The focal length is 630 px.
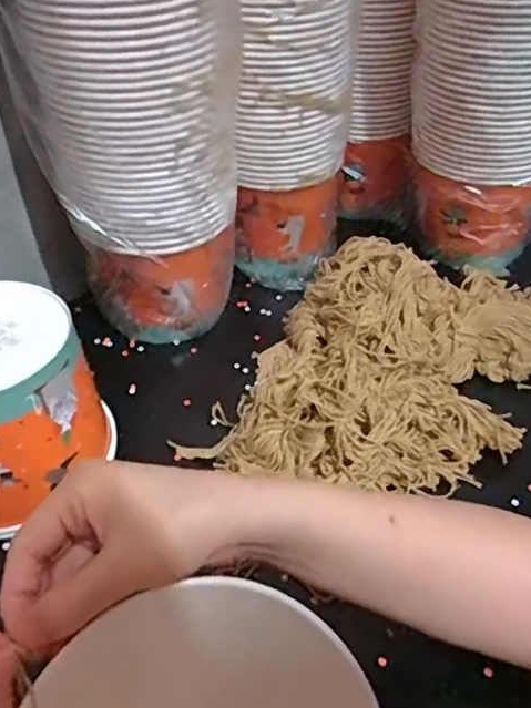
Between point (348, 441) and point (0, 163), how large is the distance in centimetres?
42.2

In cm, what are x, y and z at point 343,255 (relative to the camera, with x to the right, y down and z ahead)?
(8.3, -10.5, 65.7)

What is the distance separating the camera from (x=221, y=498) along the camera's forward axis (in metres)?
0.336

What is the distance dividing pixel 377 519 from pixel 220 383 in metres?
0.309

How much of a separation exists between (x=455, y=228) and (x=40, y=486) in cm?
53.0

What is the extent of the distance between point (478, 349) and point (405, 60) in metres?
0.333

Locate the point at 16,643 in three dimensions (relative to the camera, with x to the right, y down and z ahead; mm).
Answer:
(-112, 128, 307)

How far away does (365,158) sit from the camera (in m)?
0.780

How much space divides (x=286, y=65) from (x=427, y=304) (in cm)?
27.6

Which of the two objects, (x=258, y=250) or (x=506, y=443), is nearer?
(x=506, y=443)

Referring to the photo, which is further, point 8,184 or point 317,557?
point 8,184

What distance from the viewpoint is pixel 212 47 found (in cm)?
48.5

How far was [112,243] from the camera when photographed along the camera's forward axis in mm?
572

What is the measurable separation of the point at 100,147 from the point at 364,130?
0.363m

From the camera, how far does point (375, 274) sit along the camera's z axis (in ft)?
2.076

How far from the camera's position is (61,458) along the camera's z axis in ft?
1.667

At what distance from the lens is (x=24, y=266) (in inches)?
26.62

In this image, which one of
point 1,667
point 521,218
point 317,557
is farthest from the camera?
point 521,218

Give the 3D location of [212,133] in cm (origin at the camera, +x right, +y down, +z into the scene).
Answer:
(-4.7, -19.2, 52.9)

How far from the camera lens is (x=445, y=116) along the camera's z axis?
0.688 m

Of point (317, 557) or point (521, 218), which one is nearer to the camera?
point (317, 557)

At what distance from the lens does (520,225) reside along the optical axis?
72.2 centimetres

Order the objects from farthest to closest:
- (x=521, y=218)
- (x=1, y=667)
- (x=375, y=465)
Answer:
(x=521, y=218) > (x=375, y=465) > (x=1, y=667)
